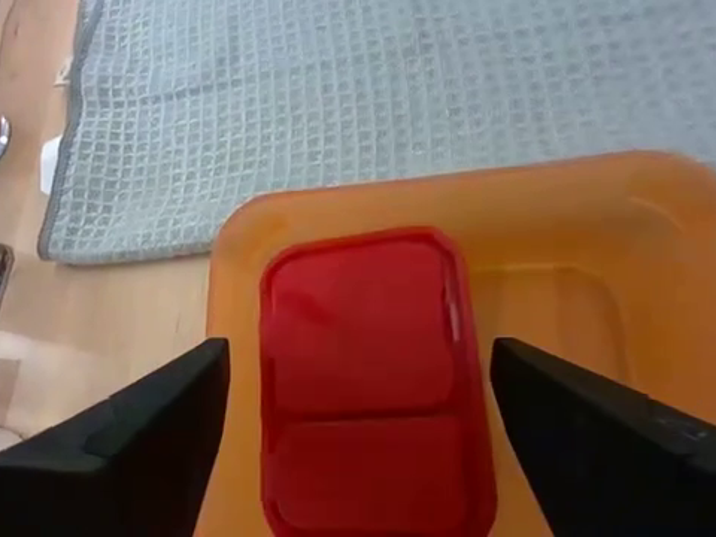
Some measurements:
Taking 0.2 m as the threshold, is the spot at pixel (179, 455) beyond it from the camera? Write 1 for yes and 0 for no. 0
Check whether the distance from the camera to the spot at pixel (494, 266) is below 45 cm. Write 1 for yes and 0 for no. 1
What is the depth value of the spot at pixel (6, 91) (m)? 0.282 m
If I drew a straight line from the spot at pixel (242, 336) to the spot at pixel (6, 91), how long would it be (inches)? 10.7 in
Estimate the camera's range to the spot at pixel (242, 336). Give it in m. 0.131 m
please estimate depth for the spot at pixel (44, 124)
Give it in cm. 26.5 cm
